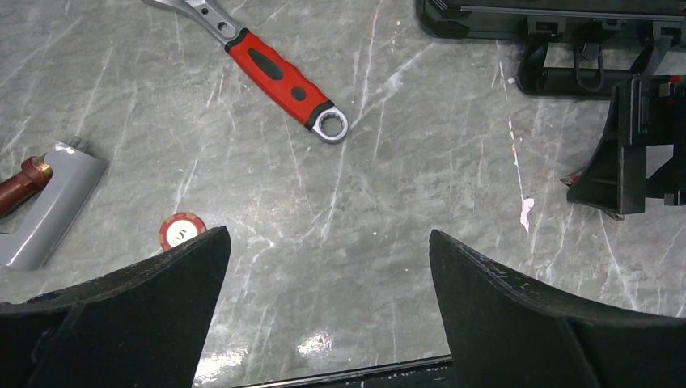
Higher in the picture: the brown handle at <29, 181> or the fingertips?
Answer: the brown handle at <29, 181>
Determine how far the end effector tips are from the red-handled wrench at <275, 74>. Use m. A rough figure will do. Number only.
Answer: 0.21
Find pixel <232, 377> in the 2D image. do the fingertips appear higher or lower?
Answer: higher
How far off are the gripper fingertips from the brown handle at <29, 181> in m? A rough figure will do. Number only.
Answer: 0.28
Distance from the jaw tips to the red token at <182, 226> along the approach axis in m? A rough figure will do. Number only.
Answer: 0.09
